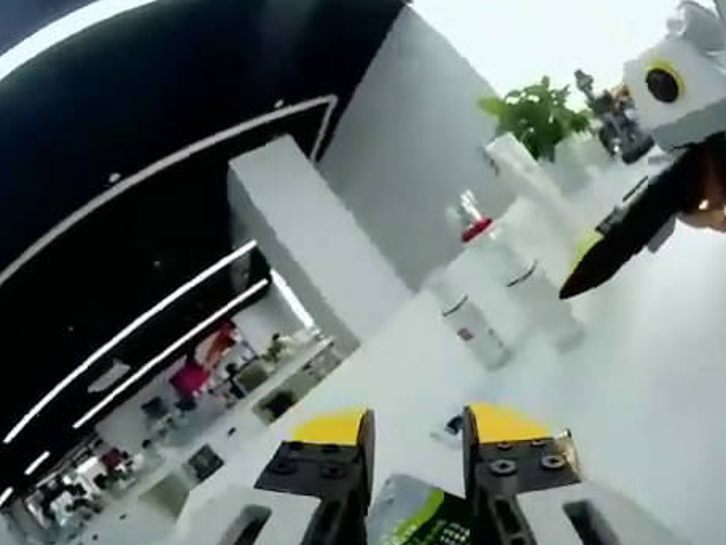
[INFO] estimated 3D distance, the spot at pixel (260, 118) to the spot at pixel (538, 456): 307 centimeters
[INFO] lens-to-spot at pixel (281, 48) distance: 218 centimeters
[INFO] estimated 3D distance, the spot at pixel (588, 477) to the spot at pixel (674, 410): 6 centimeters
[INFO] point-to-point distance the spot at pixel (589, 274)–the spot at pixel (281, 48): 278 centimeters
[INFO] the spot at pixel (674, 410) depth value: 11 centimeters
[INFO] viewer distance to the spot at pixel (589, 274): 18 centimeters
